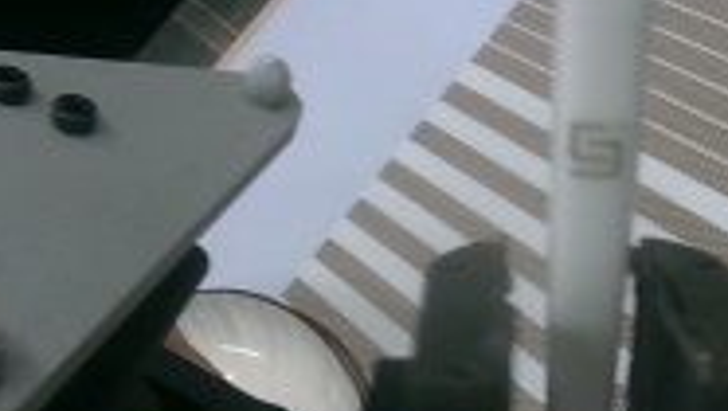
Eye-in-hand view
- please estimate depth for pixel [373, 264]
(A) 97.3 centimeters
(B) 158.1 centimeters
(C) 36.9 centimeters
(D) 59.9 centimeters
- C
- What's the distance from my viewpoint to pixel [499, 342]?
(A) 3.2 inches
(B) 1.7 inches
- A
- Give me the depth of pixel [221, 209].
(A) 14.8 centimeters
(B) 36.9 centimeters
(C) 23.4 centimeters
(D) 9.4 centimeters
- D
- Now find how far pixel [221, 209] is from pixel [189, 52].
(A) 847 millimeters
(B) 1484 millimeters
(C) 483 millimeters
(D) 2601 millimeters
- B
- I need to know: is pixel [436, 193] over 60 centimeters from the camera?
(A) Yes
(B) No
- B
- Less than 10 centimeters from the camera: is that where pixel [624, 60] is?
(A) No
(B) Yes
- B
